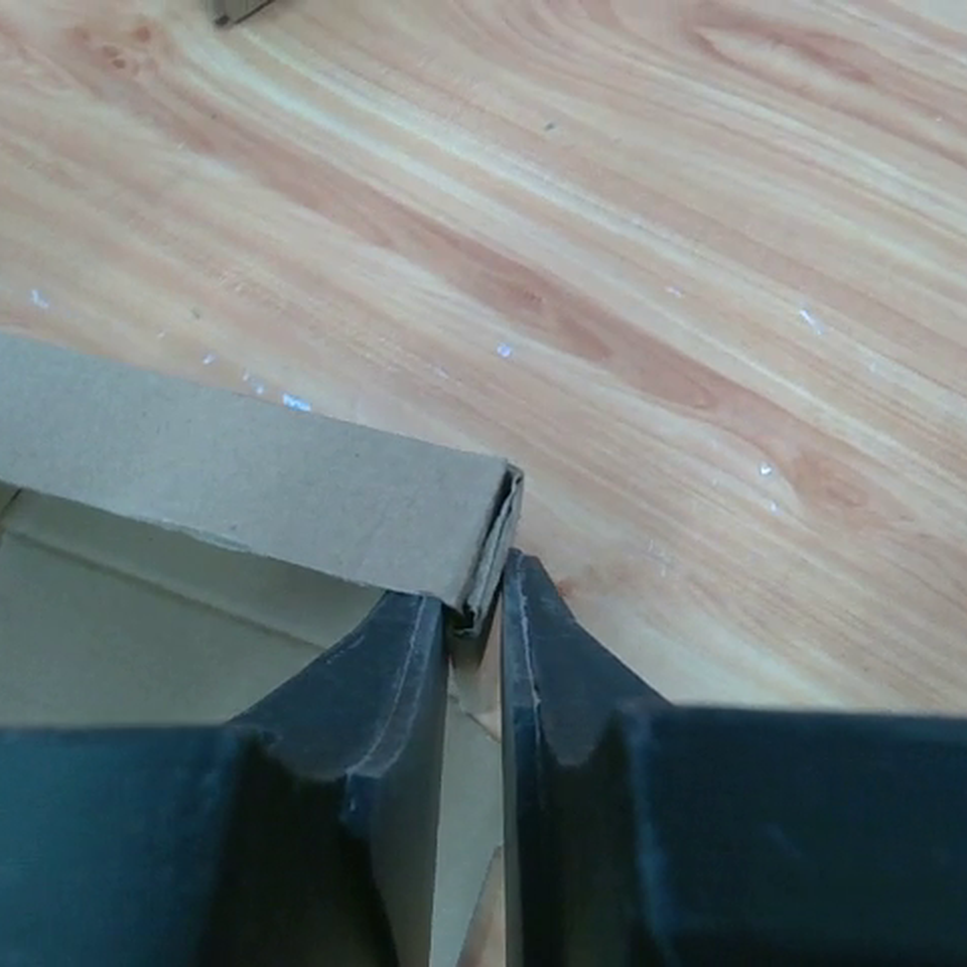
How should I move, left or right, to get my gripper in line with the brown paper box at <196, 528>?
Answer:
left
